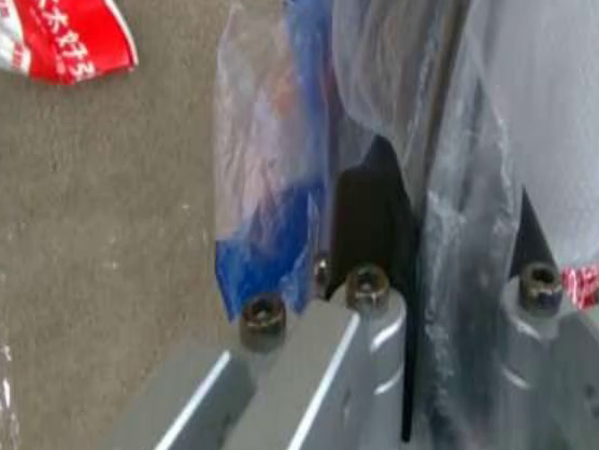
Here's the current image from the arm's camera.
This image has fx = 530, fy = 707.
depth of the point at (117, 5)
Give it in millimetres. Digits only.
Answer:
492
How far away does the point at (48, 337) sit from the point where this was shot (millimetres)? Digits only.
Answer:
478
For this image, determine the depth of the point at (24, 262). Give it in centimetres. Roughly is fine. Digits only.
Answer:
47
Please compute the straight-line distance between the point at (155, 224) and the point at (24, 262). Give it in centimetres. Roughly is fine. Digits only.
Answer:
10
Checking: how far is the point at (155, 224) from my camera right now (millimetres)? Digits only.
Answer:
498
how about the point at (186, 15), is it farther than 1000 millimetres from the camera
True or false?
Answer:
false
